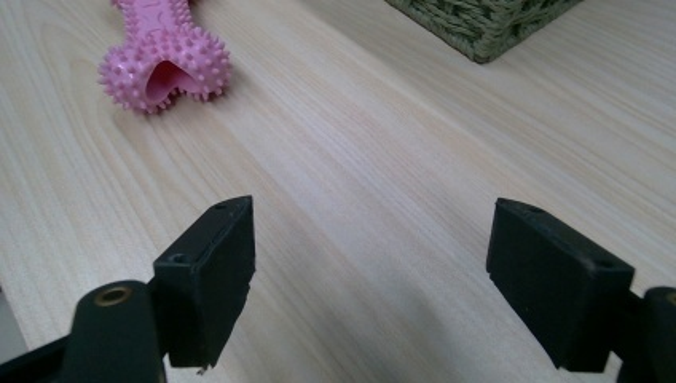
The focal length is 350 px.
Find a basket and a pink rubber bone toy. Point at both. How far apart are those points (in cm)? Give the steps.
Basket: at (482, 27), depth ≈ 17.9 cm
Pink rubber bone toy: at (169, 59), depth ≈ 15.8 cm
Difference in the image plane ≈ 15.4 cm
Depth difference = 17.9 - 15.8 = 2.1 cm
Total distance = sqrt(difference in the image plane^2 + depth difference^2) = sqrt(15.4^2 + 2.1^2) = 15.5 cm
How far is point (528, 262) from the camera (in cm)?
8.1
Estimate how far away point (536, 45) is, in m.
0.201
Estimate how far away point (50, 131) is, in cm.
16.9
